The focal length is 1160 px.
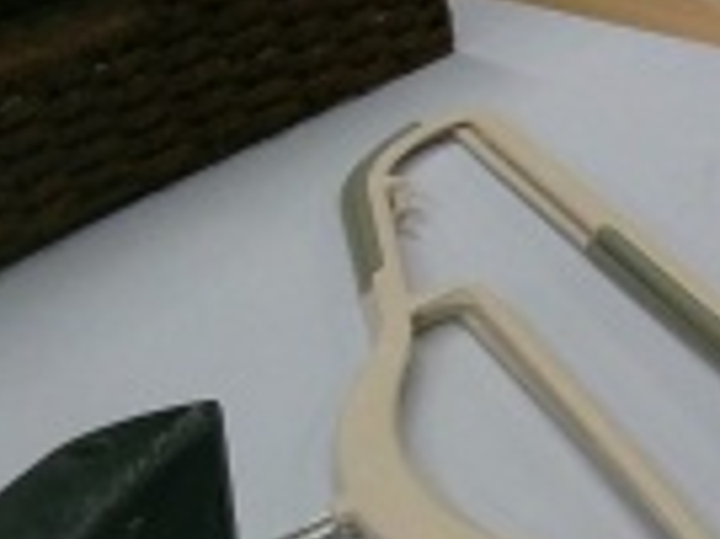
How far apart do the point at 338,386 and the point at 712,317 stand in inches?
4.70

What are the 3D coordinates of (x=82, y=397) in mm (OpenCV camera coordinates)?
(-86, 42, 406)

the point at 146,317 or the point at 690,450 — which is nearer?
the point at 690,450

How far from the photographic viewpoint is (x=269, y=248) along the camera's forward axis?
0.462 meters

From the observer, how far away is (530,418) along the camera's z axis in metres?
0.339

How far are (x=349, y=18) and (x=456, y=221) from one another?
141 millimetres

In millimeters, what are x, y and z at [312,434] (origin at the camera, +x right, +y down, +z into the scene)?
(-13, 50, 360)

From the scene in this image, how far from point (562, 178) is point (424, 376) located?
0.383ft

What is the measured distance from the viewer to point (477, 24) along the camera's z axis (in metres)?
0.611

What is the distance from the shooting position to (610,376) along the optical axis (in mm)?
347

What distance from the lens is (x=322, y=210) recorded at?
477mm

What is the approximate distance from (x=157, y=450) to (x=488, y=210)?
0.370 m

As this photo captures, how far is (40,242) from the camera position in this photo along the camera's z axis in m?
0.496

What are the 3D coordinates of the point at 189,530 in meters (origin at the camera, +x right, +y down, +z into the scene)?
(-0.012, 0.019, 0.086)

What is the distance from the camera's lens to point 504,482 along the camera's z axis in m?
0.318

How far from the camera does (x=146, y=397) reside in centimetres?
39.8

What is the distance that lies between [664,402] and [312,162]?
0.230 m

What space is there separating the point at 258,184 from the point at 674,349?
8.60 inches

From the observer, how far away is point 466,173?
47.6 centimetres
